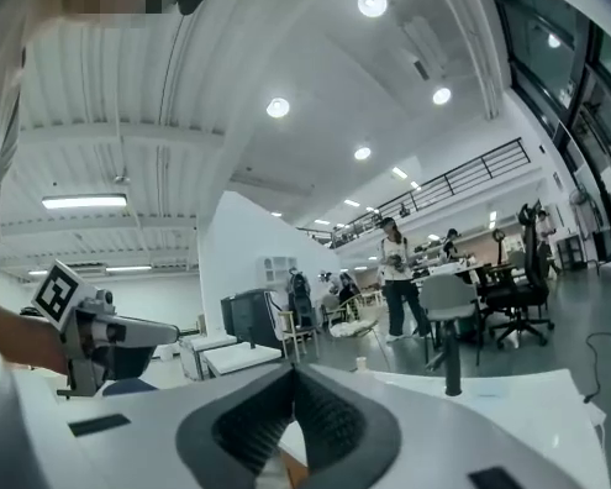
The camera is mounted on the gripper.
Comparing the tiny bottle at (359, 363) and the spot at pixel (168, 294), the more distant object is the spot at pixel (168, 294).
The spot at pixel (310, 273) appears at a camera distance of 4.6 m.
In camera coordinates, the spot at pixel (159, 288) has a depth of 4.0 m.
As for the spot at pixel (314, 254) and the spot at pixel (194, 184), the farther away is the spot at pixel (314, 254).
